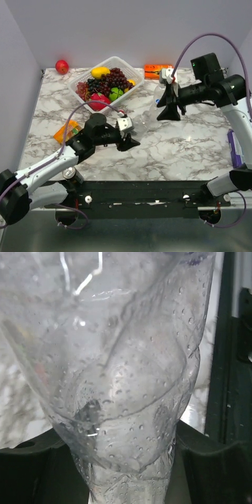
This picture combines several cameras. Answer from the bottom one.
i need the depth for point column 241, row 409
Estimated at 34.5 cm.
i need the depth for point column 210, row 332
Estimated at 41.3 cm.
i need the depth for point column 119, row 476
Estimated at 6.3 cm.
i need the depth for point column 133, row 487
Estimated at 6.6 cm.
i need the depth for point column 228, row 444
Estimated at 32.1 cm.
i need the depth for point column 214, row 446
Estimated at 7.1 cm.
